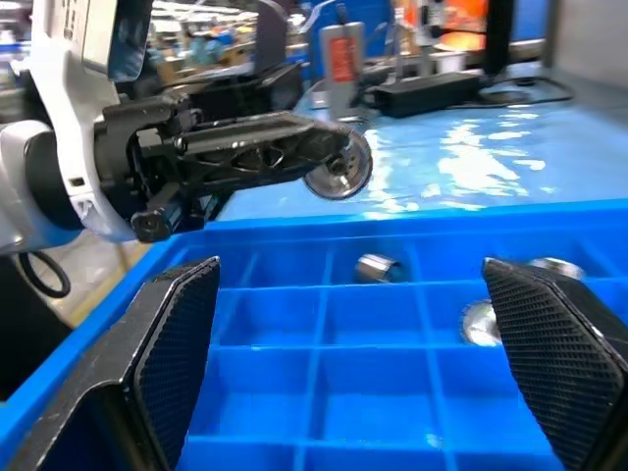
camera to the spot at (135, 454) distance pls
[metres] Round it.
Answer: The camera is 0.06 metres from the spot at (135, 454).
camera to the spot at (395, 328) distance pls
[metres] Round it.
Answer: The camera is 0.22 metres from the spot at (395, 328).
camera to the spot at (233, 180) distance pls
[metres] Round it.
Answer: The camera is 0.16 metres from the spot at (233, 180).
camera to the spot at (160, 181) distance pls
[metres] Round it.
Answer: The camera is 0.17 metres from the spot at (160, 181).
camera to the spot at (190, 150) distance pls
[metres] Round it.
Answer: The camera is 0.16 metres from the spot at (190, 150).
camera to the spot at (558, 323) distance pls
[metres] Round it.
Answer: The camera is 0.07 metres from the spot at (558, 323).
